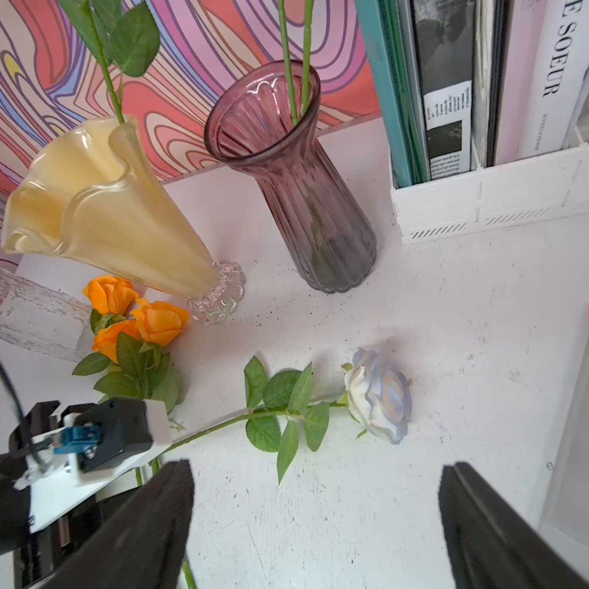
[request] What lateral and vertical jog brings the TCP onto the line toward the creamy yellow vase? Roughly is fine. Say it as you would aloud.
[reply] seven inches left, one inch up
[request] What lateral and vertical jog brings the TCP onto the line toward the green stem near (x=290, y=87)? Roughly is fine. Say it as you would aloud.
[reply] one inch left, four inches up
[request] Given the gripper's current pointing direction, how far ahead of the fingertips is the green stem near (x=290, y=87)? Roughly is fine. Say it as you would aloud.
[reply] nine inches
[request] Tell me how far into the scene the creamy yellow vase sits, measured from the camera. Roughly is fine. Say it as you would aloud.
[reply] ten inches
